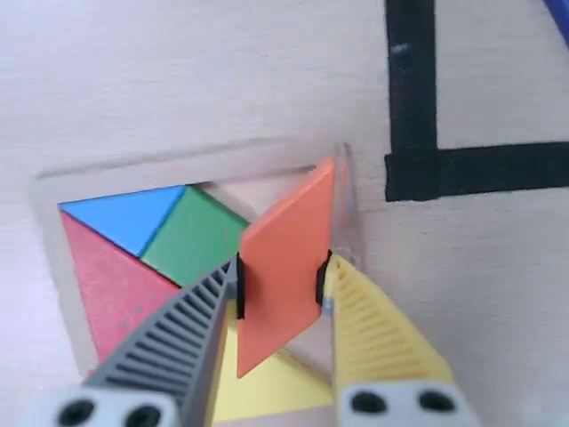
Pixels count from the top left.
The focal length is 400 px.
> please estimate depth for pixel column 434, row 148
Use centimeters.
That's 16.1 centimeters.
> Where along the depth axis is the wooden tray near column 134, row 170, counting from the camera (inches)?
About 6.1 inches from the camera.
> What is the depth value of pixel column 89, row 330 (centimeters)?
16.8 centimeters from the camera.
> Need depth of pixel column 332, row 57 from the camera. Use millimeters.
About 151 millimeters.
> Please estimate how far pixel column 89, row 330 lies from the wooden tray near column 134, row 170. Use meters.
They're about 0.070 meters apart.
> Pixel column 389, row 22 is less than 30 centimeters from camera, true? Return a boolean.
true
